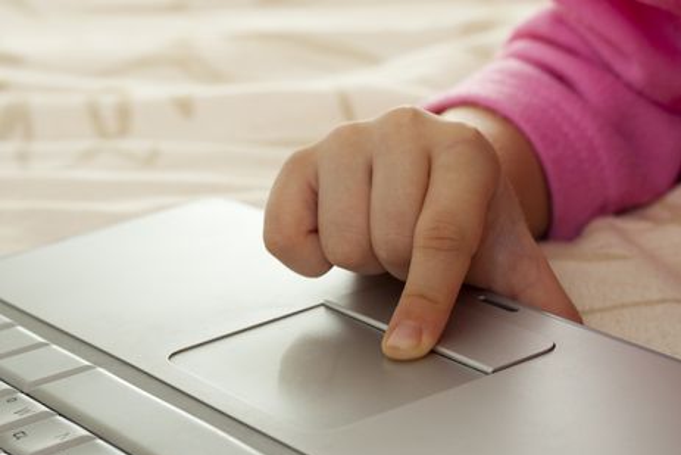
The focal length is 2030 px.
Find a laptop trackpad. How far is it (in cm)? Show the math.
Pixel: (318, 368)
Opposite edges: (171, 360), (483, 374)
Apparent size = √((483 - 171)² + (374 - 360)²) = 312 px
Actual size ≈ 6.6 cm
Depth = focal length × actual size / apparent size = 2030 × 6.6 / 312 = 42.9 cm
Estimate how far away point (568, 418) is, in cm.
40.3
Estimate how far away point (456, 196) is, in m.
0.477
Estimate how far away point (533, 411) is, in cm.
40.6
